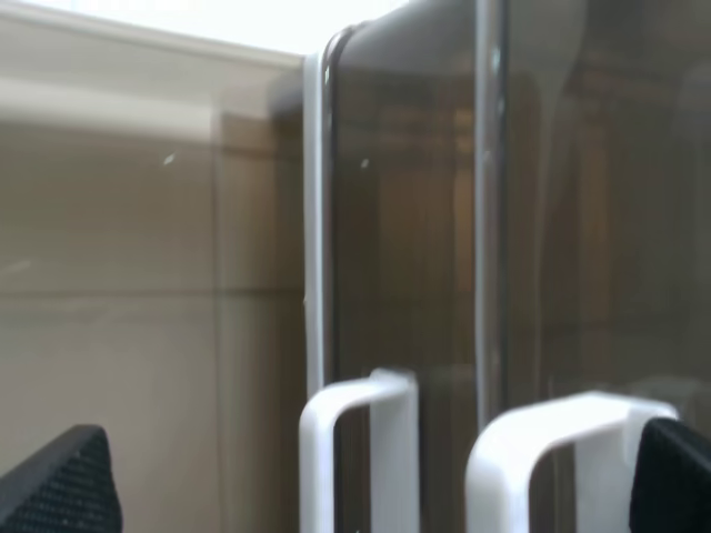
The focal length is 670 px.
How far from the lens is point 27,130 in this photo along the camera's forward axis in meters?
0.27

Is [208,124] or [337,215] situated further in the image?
[208,124]

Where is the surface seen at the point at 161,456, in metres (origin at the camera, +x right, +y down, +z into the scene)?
(-0.090, 0.086, 0.311)

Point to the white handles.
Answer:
(554,443)

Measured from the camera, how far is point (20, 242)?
27.6cm

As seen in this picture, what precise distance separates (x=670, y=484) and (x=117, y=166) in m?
0.26

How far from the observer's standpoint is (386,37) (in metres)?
0.24

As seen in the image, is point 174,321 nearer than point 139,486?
No

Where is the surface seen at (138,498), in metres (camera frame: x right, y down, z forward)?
(-0.035, 0.037, 0.109)

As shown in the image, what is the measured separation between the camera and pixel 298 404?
34.9cm

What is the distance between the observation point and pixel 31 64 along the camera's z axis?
0.27 metres

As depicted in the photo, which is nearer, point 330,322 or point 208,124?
point 330,322

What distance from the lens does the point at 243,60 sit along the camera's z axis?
31.4cm

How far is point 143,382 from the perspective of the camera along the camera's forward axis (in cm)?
30.6

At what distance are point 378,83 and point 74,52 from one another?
129 millimetres

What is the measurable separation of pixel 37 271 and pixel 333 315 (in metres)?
0.13

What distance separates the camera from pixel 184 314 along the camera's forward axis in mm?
314

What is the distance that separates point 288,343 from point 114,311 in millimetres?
87
